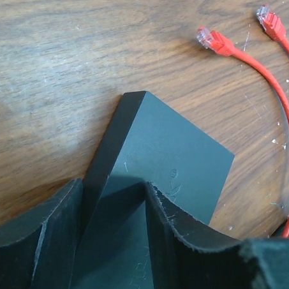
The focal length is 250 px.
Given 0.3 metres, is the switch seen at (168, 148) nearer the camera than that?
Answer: yes
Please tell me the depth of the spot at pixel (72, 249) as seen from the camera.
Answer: 0.110 metres
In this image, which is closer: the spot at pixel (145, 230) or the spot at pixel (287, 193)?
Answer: the spot at pixel (145, 230)
